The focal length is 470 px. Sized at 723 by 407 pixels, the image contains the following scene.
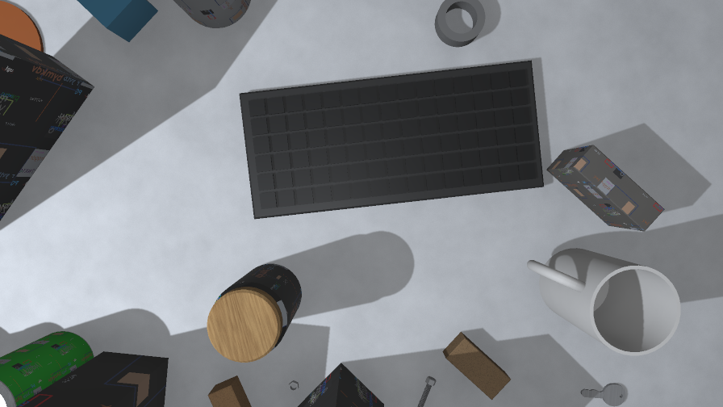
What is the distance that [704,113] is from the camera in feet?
1.636

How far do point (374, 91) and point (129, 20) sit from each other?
252mm

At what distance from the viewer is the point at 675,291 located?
15.43 inches

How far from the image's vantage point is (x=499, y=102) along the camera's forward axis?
0.482 metres

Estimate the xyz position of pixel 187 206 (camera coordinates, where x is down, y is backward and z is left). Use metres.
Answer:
(0.003, -0.502, 0.184)

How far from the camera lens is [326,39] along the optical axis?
0.496m

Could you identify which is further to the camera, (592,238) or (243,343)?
(592,238)

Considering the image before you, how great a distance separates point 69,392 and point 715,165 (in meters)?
0.663

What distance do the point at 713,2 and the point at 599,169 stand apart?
9.47 inches

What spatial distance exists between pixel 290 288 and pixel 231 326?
79 millimetres

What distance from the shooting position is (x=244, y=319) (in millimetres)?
382

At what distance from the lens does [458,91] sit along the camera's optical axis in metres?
0.481

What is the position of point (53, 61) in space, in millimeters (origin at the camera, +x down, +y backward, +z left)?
(-141, -473, 306)

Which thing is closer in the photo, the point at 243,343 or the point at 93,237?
the point at 243,343

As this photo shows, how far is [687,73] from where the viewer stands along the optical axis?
1.631ft

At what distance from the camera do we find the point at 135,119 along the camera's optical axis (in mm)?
499

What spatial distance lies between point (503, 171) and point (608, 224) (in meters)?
0.128

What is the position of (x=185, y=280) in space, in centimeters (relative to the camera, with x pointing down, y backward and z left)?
(8.2, -50.5, 18.8)

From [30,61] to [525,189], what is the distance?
1.565 feet

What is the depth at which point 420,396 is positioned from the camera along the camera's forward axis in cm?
50.9
